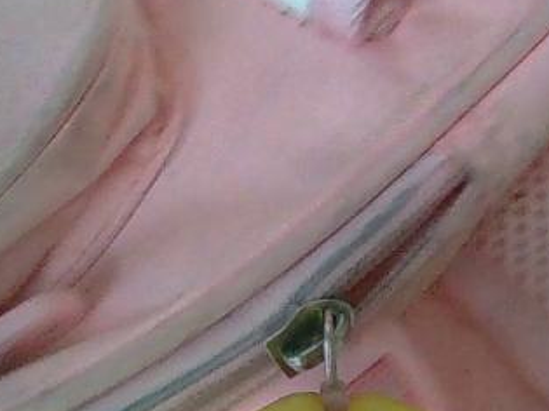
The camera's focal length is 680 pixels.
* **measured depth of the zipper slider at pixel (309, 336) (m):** 0.097
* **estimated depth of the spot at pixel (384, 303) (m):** 0.103
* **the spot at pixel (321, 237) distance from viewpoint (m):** 0.098
